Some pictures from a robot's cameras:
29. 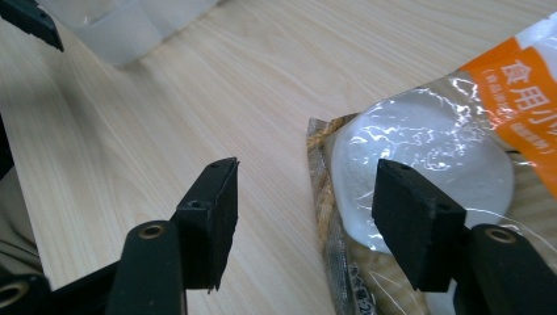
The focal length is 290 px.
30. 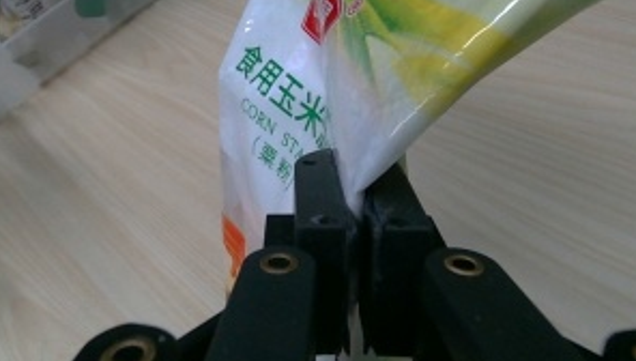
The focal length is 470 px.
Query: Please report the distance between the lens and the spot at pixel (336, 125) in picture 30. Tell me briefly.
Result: 10.1 cm, roughly.
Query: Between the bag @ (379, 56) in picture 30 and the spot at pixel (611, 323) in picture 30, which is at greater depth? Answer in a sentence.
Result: I think the spot at pixel (611, 323) in picture 30.
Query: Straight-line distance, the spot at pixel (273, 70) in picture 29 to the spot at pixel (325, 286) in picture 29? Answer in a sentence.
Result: They're about 17.7 cm apart.
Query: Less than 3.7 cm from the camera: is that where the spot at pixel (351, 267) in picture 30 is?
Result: Nope.
